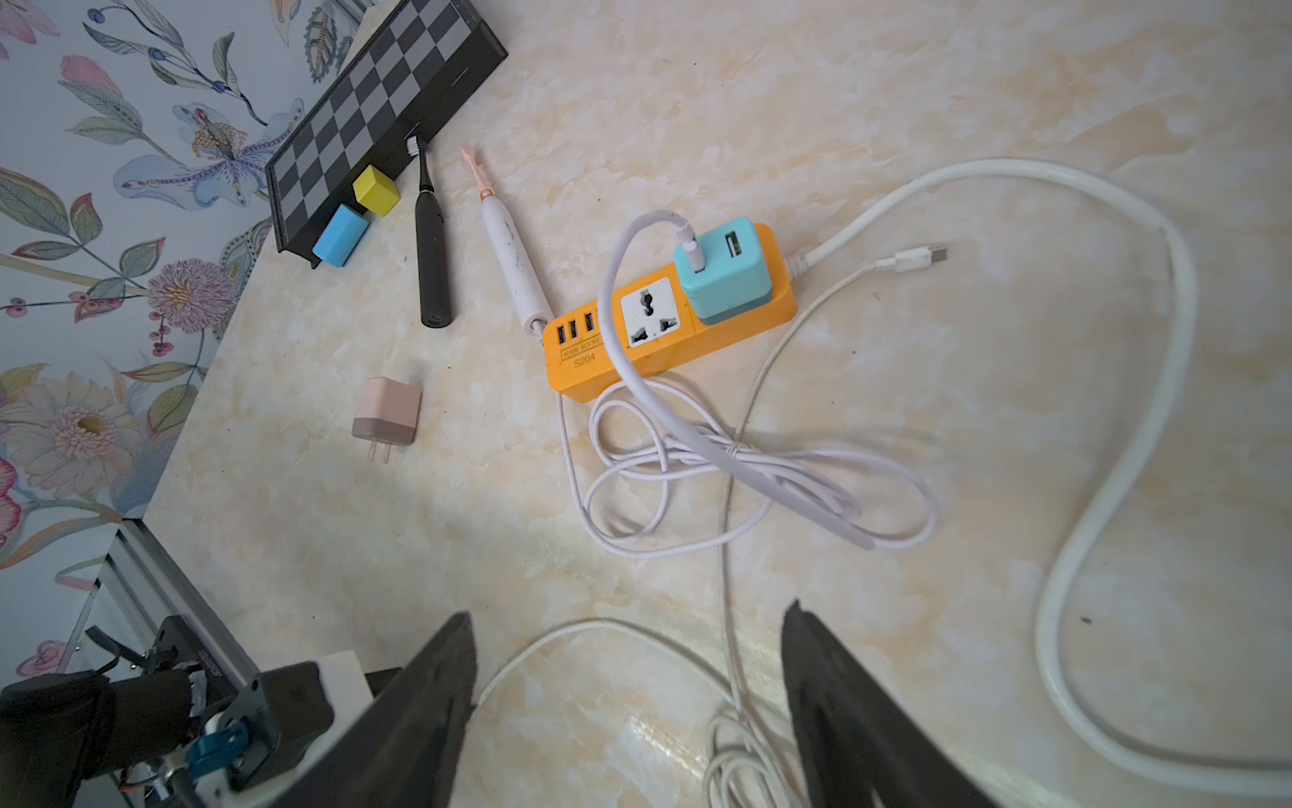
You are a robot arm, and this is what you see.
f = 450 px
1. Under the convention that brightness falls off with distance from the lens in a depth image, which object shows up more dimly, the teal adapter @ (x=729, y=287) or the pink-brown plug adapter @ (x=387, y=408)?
the pink-brown plug adapter
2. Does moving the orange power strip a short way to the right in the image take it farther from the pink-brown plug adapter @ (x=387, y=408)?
yes
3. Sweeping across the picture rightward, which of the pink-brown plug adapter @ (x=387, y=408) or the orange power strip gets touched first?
the pink-brown plug adapter
